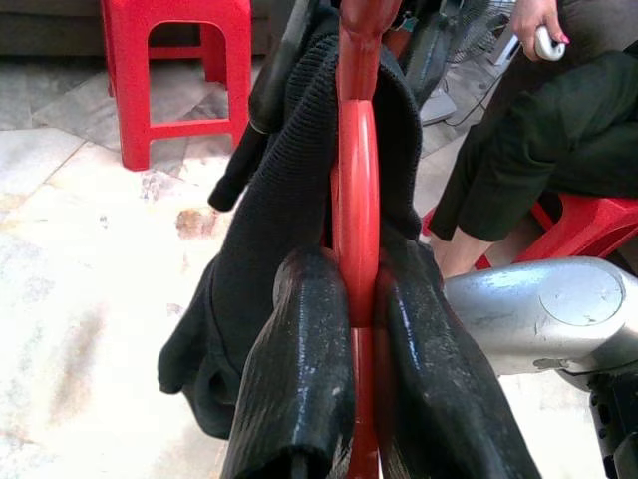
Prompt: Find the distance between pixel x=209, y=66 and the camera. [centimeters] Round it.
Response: 124 centimeters

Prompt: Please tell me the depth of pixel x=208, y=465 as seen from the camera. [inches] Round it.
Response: 29 inches

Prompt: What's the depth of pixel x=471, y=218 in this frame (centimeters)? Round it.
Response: 77 centimeters

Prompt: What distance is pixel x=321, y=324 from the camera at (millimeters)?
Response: 63 millimeters

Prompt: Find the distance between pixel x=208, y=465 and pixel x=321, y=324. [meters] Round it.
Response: 0.81 meters

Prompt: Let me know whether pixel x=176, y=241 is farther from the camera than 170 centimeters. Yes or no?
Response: no

